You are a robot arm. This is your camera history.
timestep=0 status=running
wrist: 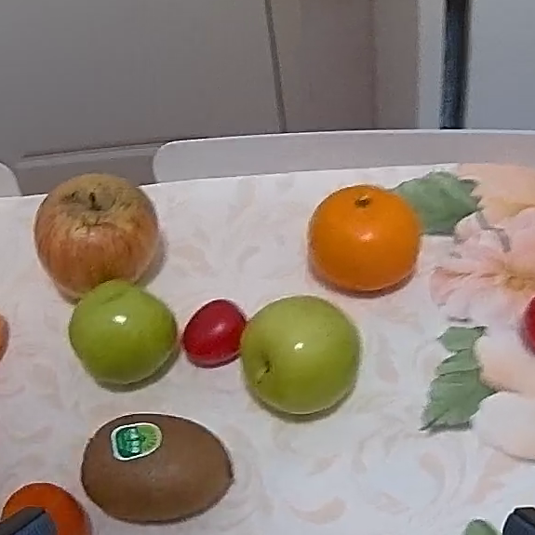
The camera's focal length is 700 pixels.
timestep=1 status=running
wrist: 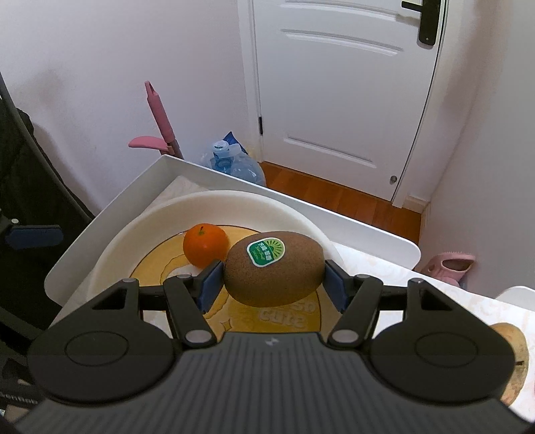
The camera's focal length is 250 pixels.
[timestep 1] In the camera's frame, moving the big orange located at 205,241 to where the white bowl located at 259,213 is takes 3.9 centimeters to the right, 2.1 centimeters up and 2.8 centimeters forward.
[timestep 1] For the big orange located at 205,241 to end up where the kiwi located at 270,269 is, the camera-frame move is 4.9 centimeters to the right, 0.3 centimeters down and 6.4 centimeters back.
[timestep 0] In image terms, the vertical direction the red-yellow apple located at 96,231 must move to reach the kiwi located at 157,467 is down.
